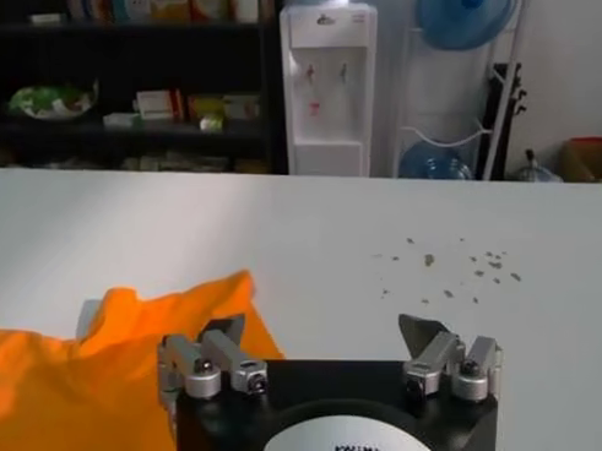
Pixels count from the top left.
**Question:** Looking at this photo, is the point at (585, 352) or the point at (96, 193) farther from where the picture was taken?
**Answer:** the point at (96, 193)

**Question:** Looking at this photo, is the point at (565, 47) or the point at (346, 278) farther from where the picture was taken?
**Answer:** the point at (565, 47)

**Question:** Looking at this photo, is the point at (454, 134) or the point at (438, 289) farther from where the picture was taken?
**Answer:** the point at (454, 134)

**Question:** How far off is the point at (568, 194) from whoever took this picture?
**Answer:** ~18 inches

**Question:** How far apart, point to point, are the point at (568, 194) and the point at (96, 193)?
**Answer:** ~22 inches

**Question:** Give an estimate of the distance between the point at (565, 47) and the point at (585, 352).
**Answer:** ~65 inches

